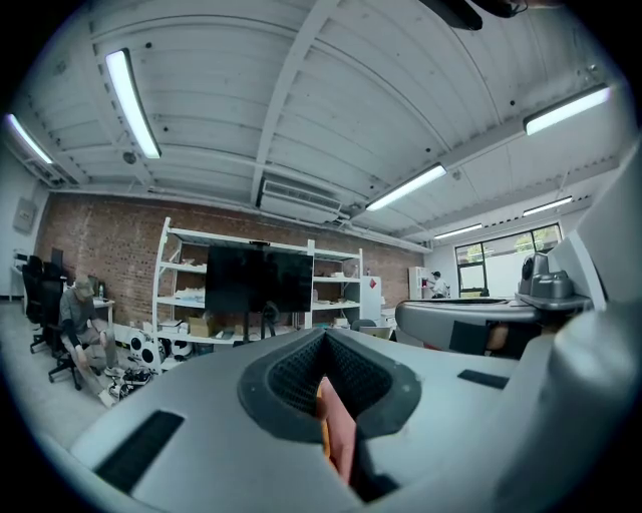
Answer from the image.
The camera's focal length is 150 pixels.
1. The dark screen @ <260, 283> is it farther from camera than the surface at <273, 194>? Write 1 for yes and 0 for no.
0
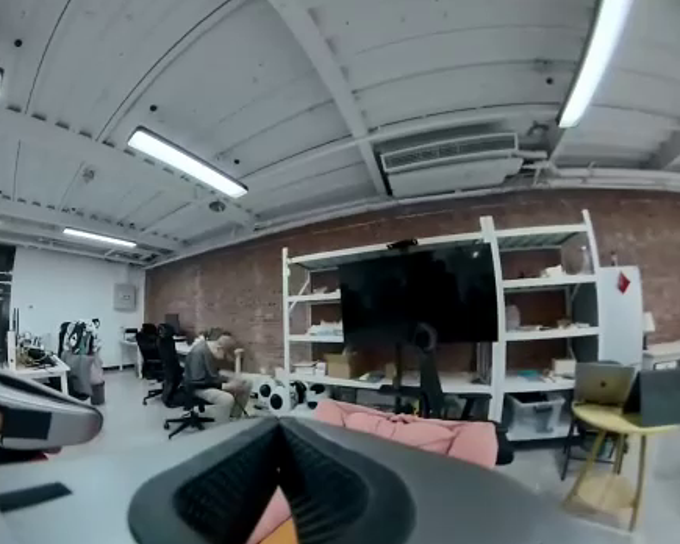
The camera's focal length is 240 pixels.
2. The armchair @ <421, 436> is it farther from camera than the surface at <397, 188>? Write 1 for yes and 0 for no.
0
